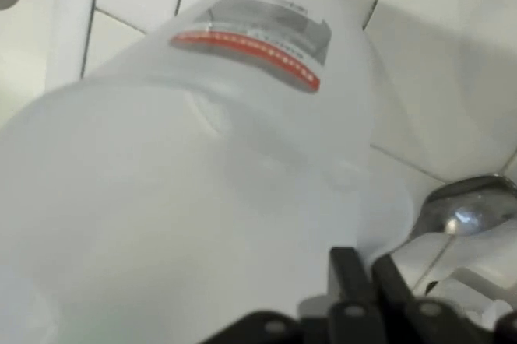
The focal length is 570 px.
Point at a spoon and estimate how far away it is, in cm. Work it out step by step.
Position in the image: (480, 201)
Edges: (456, 182), (469, 235)
Size in the image = √((469 − 456)² + (235 − 182)²) = 55 px
Actual size ≈ 3.4 cm
Distance = focal length × actual size ÷ size in the image = 570 × 3.4 ÷ 55 = 35.2 cm
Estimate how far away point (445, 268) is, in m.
0.385
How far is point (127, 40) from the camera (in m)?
0.382
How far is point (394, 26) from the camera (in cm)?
32.0
